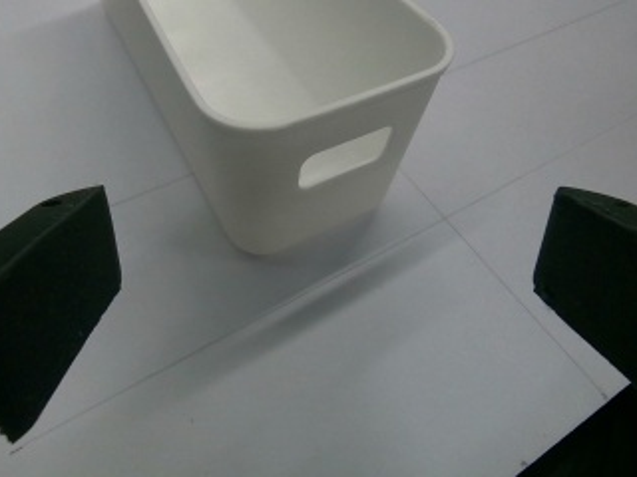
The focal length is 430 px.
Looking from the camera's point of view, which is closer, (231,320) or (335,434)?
(335,434)

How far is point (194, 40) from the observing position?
29.4 centimetres

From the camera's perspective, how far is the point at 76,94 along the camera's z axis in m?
0.261

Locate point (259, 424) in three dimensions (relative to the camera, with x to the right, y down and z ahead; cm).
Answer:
(-2.4, 7.5, 17.2)

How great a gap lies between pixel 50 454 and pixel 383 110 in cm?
17.8

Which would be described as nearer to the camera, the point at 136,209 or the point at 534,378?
the point at 534,378

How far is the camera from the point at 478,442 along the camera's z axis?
0.178 metres

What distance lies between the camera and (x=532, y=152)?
267 mm

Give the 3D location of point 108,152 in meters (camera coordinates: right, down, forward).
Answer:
(-0.119, -0.049, 0.239)

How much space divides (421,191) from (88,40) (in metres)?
0.246

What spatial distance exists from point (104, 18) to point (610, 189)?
351 mm

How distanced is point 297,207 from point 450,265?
0.292 feet

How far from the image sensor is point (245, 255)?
0.213 meters

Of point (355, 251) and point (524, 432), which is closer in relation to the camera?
point (524, 432)

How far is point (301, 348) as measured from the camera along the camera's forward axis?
0.191 m

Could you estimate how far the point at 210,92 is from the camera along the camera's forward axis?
0.270m

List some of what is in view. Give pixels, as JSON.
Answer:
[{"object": "white plastic bin", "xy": [295, 110]}]

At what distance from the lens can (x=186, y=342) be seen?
18.7cm
